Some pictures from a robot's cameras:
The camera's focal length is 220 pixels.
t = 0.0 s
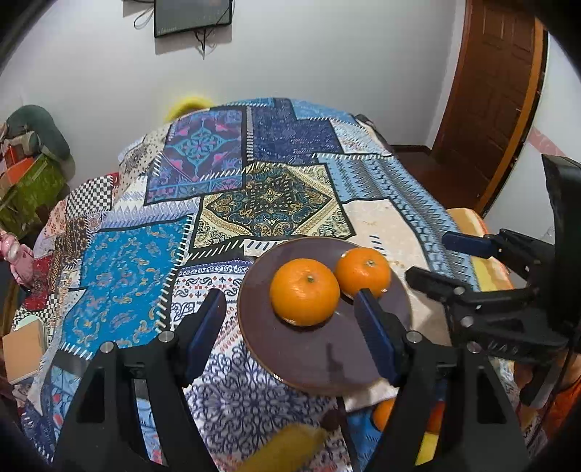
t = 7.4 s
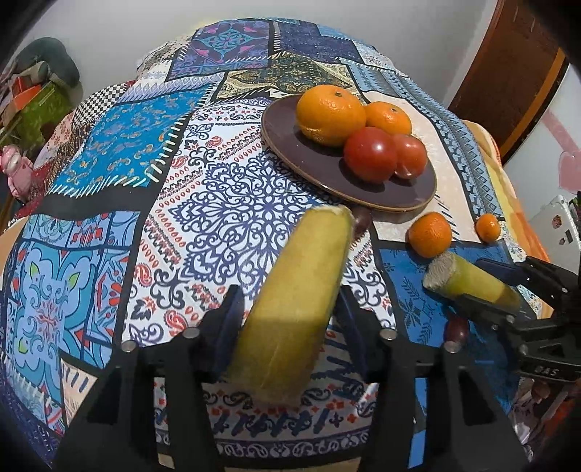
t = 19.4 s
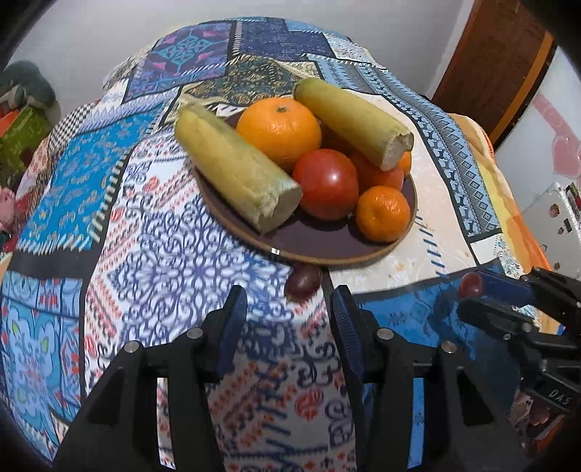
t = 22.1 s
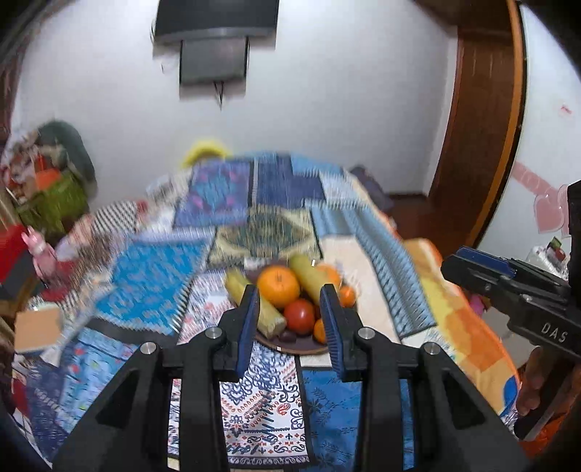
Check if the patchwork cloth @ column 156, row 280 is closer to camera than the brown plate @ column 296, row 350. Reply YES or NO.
NO
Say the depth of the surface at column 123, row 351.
Around 9.0 in
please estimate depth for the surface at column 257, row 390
Around 8.7 in
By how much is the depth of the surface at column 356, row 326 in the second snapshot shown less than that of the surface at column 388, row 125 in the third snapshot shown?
1.2 in
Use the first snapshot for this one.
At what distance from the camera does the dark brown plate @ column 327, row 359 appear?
Around 7.7 in
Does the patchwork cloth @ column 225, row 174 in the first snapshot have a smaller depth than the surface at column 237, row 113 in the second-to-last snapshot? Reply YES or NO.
NO
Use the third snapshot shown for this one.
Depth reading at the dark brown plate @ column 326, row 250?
Around 5.6 in
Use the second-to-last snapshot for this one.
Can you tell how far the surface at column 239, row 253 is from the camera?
Around 5.5 in
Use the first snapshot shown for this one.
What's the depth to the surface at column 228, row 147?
Around 16.8 in
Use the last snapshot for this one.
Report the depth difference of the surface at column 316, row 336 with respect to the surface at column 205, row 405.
Around 9.1 in
